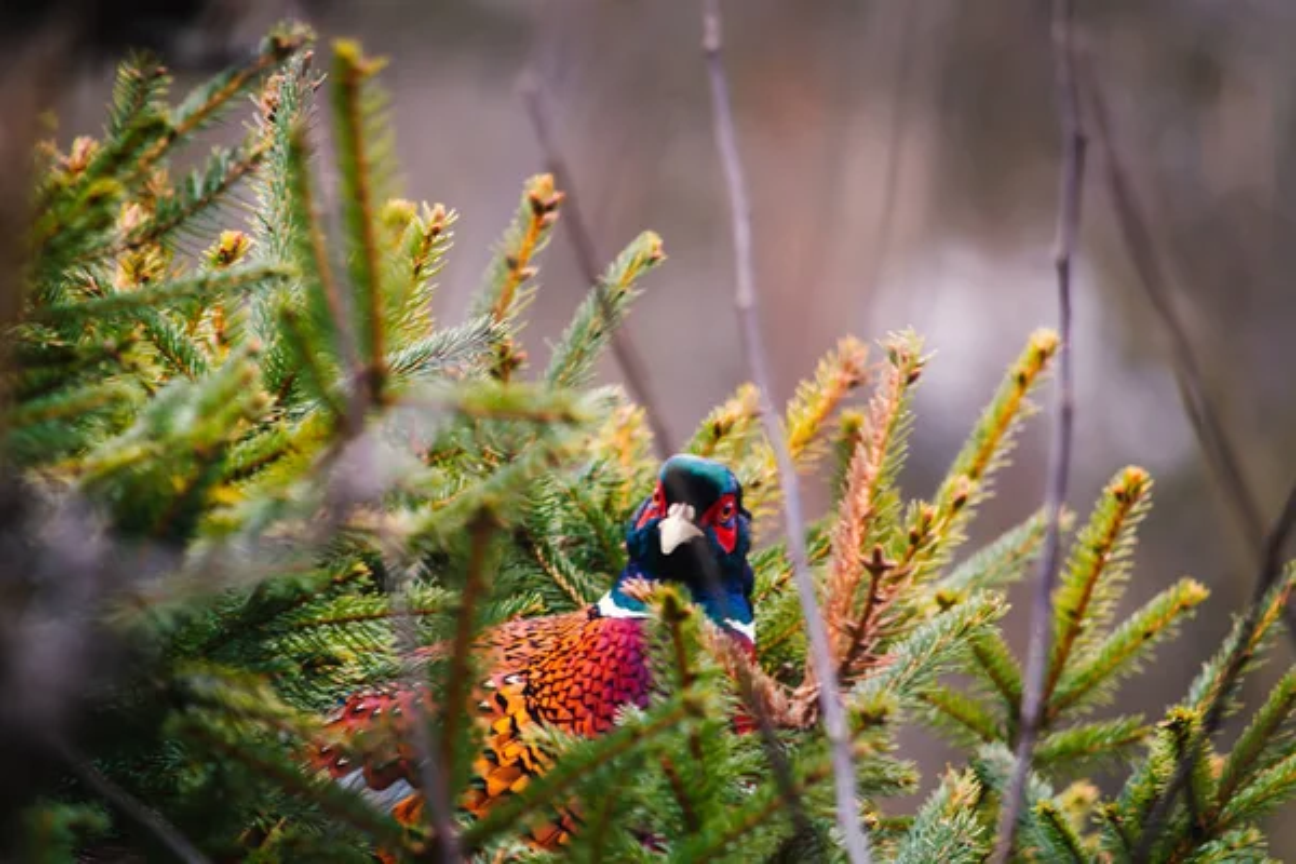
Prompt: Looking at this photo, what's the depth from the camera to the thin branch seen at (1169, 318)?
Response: roughly 104.8 cm

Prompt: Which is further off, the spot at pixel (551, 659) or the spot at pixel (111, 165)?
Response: the spot at pixel (551, 659)

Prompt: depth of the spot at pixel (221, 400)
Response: roughly 81.5 cm

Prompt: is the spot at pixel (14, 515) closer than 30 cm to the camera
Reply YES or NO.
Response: NO

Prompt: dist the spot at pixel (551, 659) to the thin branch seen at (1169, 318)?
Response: roughly 41.9 cm

